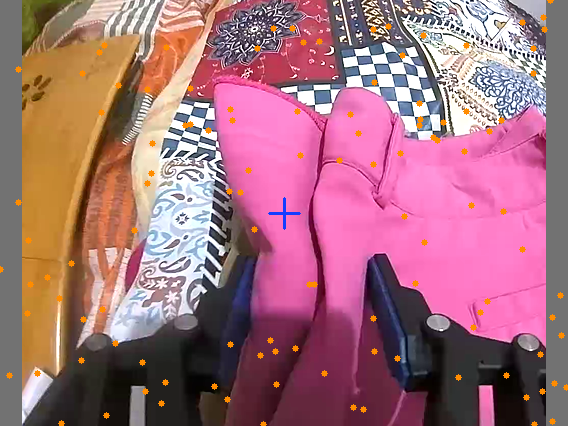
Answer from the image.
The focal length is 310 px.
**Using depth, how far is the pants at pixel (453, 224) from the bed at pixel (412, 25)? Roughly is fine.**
0.29 metres

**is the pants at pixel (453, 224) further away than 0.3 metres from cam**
no

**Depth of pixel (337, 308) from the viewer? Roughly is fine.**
0.10 metres

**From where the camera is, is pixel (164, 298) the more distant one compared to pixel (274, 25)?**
no

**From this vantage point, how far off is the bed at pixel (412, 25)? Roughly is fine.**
0.30 metres

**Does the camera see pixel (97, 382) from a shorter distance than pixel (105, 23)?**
yes

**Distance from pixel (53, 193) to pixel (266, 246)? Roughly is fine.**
0.28 metres

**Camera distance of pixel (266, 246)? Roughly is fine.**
0.11 metres

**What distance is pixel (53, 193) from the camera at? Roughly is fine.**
0.26 metres

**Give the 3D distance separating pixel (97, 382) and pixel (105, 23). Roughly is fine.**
0.62 metres

